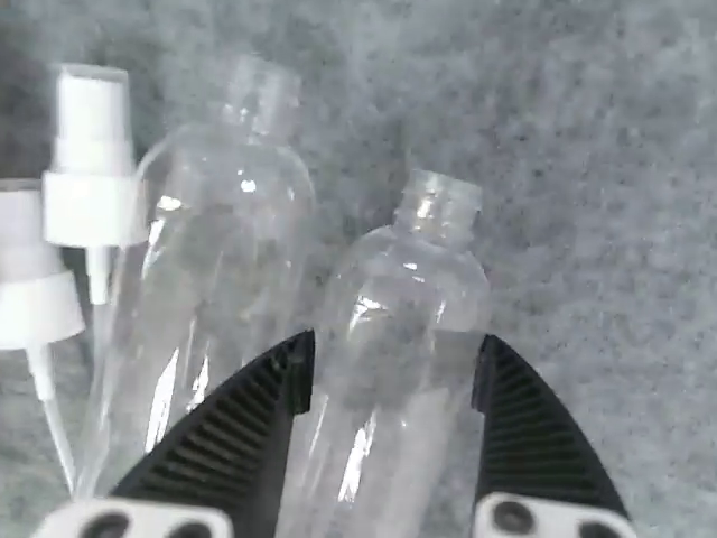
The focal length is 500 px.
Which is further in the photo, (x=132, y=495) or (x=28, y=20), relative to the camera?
(x=28, y=20)

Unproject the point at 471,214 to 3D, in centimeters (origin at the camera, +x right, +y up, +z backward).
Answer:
(2.9, 1.6, -14.2)

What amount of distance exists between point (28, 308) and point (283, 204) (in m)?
0.075

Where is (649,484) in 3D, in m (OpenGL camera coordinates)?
(0.093, -0.071, -0.167)

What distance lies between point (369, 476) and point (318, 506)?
1.9 centimetres

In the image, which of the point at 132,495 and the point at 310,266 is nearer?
the point at 132,495

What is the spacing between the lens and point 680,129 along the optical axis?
5.47 inches

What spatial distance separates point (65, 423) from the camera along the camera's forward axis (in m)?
0.153

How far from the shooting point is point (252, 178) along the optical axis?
0.137 metres

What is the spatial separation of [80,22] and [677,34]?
0.506 feet

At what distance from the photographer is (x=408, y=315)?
0.487 ft

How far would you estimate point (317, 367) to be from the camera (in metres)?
0.152

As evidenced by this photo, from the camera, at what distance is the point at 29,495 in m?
0.159

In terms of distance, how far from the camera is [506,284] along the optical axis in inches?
5.82

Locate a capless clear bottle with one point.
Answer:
(403,303)

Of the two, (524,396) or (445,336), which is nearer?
(524,396)

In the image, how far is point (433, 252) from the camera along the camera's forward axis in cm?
14.4

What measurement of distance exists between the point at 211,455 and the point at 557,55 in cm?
12.5
